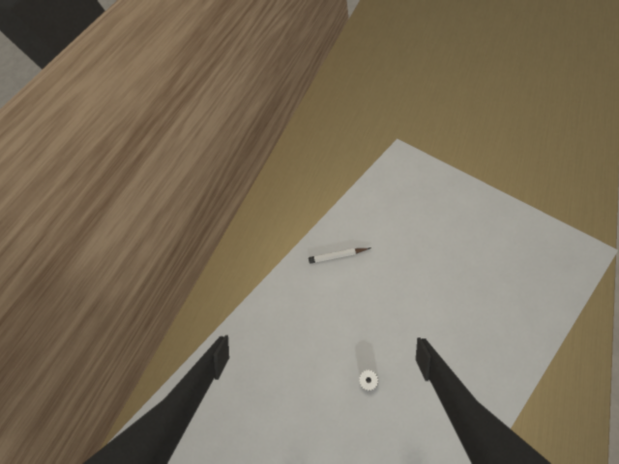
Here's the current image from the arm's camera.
How much distance lies between point (112, 326) and the gear at pixel (364, 380), point to point?
[A] 279mm
[B] 538mm
[C] 1040mm
[D] 144mm
Answer:
[B]
Less than 900mm from the camera: is that where point (613, 22) is?
[A] Yes
[B] No
Answer:
[A]
What's the distance from my viewpoint to the pencil at pixel (336, 254)?
[A] 137mm
[B] 786mm
[C] 439mm
[D] 245mm
Answer:
[C]
